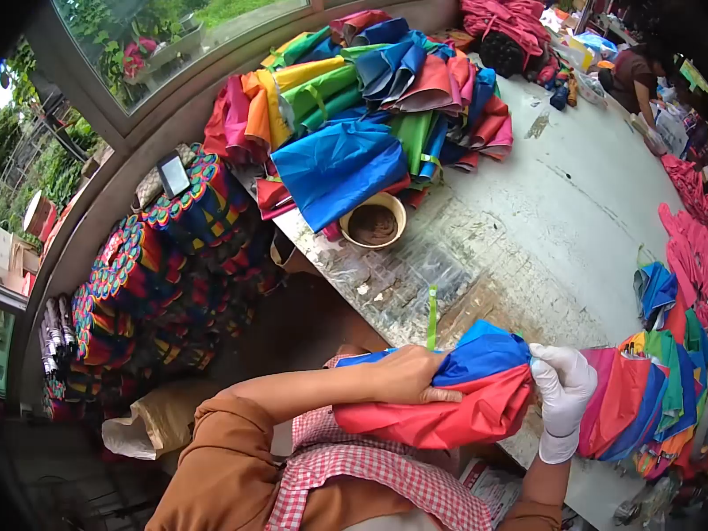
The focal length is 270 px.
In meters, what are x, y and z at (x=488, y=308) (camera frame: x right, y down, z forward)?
(0.306, 0.098, 0.564)

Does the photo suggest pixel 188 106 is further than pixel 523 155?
No

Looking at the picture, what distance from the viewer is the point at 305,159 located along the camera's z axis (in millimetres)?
568

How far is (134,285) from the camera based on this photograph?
58.6 centimetres

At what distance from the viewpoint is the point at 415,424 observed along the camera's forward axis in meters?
0.283

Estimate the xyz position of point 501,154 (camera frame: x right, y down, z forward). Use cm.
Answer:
(44.5, -34.1, 69.1)

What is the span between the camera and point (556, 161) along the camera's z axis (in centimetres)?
70.4

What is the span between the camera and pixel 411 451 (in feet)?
1.103

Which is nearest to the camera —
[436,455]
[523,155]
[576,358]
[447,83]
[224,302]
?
[576,358]

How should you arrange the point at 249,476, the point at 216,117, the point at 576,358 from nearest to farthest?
the point at 249,476, the point at 576,358, the point at 216,117

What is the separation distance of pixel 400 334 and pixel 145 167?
846 millimetres

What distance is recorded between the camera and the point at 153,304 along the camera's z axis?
712 millimetres

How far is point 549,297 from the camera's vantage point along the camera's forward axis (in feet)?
1.812

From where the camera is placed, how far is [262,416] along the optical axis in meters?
0.281

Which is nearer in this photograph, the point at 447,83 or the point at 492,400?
the point at 492,400

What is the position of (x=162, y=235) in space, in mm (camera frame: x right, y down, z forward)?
(-533, -87, 615)

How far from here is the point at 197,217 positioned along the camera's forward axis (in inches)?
25.59

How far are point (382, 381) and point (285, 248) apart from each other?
63.9cm

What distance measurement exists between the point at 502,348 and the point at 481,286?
38.0 centimetres

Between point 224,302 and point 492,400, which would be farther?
point 224,302

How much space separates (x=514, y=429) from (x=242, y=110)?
0.848 metres

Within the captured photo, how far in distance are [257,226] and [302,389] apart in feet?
2.266

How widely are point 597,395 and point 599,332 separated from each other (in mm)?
175
